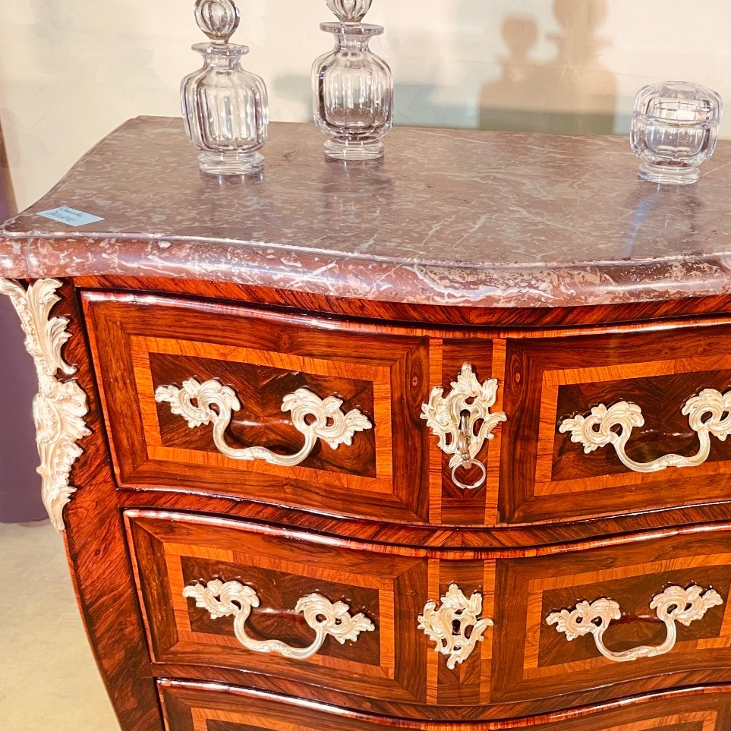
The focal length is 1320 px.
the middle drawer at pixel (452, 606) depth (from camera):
50 inches
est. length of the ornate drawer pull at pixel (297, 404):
8 inches
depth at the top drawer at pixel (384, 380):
46 inches
